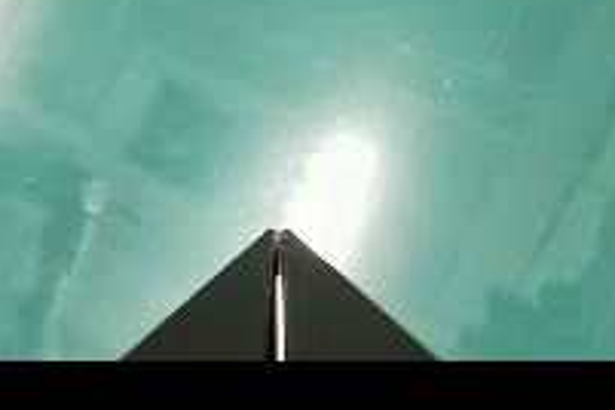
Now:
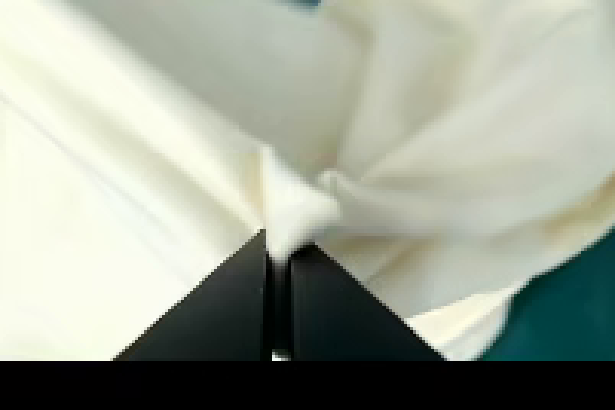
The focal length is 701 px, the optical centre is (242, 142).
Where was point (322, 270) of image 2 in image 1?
on the gripper
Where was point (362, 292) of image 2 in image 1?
on the gripper
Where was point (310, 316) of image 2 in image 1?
on the gripper
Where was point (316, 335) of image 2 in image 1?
on the gripper
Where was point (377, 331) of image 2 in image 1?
on the gripper
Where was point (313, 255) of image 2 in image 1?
on the gripper
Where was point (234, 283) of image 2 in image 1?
on the gripper
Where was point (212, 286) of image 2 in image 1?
on the gripper
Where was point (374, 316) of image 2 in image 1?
on the gripper
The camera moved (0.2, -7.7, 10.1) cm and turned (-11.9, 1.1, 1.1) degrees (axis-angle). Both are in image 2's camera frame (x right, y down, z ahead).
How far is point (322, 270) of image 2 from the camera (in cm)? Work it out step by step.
Same point in image 1: it moves with the camera, so can't triangulate
Depth by eye ≈ 13.8 cm
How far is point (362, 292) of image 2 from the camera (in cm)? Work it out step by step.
Same point in image 1: it moves with the camera, so can't triangulate
Depth by eye ≈ 12.8 cm
